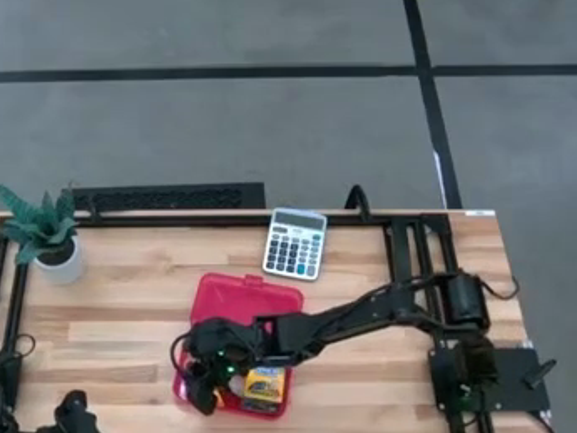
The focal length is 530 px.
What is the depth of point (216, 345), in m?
0.803
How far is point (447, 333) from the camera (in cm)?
70.0
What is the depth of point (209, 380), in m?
0.904
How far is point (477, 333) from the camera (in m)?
0.699
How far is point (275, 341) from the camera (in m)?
0.818
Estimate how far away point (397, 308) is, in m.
0.700
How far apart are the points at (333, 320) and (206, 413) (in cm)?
27.1
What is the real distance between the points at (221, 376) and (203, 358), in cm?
6.5
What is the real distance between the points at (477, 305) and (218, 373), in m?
0.418
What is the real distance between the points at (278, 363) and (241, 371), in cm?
10.0
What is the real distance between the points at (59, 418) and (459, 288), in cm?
55.8
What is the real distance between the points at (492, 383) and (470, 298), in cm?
29.0
